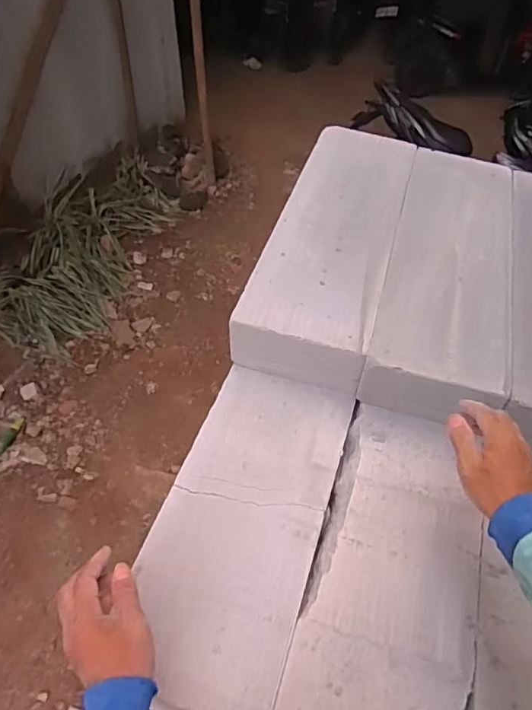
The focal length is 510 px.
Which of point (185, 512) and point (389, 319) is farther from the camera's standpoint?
point (389, 319)

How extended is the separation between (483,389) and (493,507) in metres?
0.228

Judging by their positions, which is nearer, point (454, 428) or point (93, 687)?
point (93, 687)

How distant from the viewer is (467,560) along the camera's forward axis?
0.616 m

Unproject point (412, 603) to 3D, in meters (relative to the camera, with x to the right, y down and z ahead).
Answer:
(0.172, 0.289, 0.584)

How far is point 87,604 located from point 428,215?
758 mm

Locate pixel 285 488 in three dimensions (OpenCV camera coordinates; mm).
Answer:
(27, 175, 672)

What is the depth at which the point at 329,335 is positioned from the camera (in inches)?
28.06

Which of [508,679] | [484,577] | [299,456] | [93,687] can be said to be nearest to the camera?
[93,687]

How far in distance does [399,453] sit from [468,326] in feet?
0.701

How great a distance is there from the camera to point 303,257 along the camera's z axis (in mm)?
812

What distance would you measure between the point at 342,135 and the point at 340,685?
3.135ft

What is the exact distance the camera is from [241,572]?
23.79 inches

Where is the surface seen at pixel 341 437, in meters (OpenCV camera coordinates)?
(0.109, 0.117, 0.720)

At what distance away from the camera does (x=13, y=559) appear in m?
2.394

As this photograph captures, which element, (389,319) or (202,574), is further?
(389,319)

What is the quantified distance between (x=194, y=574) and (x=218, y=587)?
0.032m

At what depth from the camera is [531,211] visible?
0.905m

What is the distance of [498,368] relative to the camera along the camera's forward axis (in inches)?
26.99

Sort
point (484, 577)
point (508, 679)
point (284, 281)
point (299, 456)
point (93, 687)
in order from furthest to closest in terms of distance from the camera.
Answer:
point (284, 281) → point (299, 456) → point (484, 577) → point (508, 679) → point (93, 687)

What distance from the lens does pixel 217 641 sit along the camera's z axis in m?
0.558

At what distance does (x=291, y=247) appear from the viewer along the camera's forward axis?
2.714 feet

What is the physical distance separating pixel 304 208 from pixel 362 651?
0.663 meters
